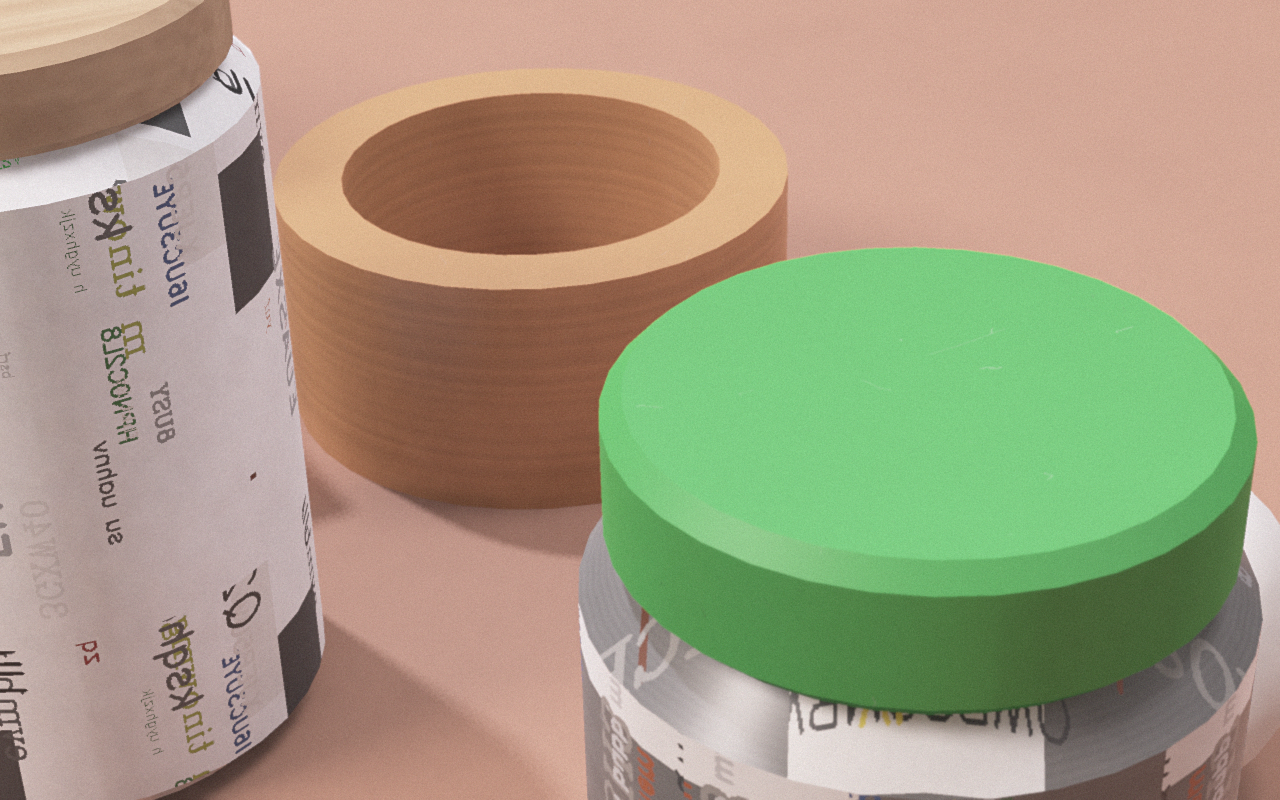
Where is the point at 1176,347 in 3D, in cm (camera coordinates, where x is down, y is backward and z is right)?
(-0.5, -20.2, 4.7)

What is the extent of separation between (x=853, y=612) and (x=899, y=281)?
0.047 m

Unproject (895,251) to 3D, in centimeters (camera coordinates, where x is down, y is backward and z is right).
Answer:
(-1.4, -21.9, 2.4)

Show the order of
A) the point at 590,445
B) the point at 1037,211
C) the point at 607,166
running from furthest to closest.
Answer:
1. the point at 1037,211
2. the point at 607,166
3. the point at 590,445

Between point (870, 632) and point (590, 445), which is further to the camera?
point (590, 445)

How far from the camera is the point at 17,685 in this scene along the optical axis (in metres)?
0.348

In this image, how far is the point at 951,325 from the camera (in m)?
0.207

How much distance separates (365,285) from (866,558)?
263 millimetres

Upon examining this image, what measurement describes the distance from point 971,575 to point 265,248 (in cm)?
19.5

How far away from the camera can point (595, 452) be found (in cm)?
43.7

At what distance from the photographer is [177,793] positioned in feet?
1.225

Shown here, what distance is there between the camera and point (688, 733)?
18.9 cm

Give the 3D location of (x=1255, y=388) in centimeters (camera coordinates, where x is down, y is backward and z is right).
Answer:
(-0.2, -47.5, 12.7)

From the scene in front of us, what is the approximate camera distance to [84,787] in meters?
0.359

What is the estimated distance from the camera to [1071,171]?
1.856ft

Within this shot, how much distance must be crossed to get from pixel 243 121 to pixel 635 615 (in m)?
0.159

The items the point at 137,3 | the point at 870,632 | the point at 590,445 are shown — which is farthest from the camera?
the point at 590,445

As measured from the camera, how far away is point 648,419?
0.636ft

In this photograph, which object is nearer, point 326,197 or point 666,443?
point 666,443

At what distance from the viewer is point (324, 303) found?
0.439m

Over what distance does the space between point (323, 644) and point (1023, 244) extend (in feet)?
0.700

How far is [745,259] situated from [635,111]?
65 millimetres

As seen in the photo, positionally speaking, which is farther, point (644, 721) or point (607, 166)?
point (607, 166)
